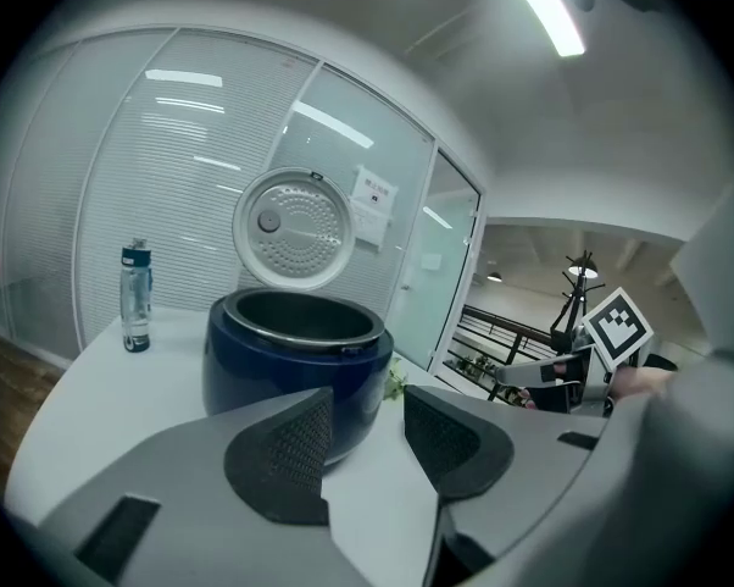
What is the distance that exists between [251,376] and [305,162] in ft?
3.79

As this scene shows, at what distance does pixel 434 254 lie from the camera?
212.4 cm

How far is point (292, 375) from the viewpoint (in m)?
0.15

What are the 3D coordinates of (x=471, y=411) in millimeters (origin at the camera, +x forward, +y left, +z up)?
(68, -47, -53)

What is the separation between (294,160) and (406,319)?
2.11 m

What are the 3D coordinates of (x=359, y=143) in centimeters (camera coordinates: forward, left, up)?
(102.7, 5.2, 98.9)

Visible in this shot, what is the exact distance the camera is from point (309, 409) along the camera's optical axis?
7.9 centimetres

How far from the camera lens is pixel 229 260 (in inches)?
33.02

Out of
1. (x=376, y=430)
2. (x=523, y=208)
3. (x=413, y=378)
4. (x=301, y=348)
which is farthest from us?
(x=523, y=208)

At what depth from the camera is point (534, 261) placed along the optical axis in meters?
3.97

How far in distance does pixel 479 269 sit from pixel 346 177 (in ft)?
17.92

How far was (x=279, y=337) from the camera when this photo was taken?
6.17 inches

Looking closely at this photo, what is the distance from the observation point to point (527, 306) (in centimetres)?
438.0

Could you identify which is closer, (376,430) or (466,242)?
(376,430)

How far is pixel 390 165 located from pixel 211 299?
1427 mm

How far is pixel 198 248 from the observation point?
737 mm

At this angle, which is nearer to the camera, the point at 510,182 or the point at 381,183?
the point at 381,183

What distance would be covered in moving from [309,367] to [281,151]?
3.823 ft

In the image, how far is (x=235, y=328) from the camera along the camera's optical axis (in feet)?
0.51

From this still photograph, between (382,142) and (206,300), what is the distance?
1.50m

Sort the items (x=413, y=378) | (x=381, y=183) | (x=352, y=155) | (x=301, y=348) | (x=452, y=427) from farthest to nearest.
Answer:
(x=381, y=183), (x=352, y=155), (x=413, y=378), (x=301, y=348), (x=452, y=427)

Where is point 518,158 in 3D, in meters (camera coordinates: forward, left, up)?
(1.609, -1.880, 1.696)

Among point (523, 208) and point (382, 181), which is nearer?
point (382, 181)
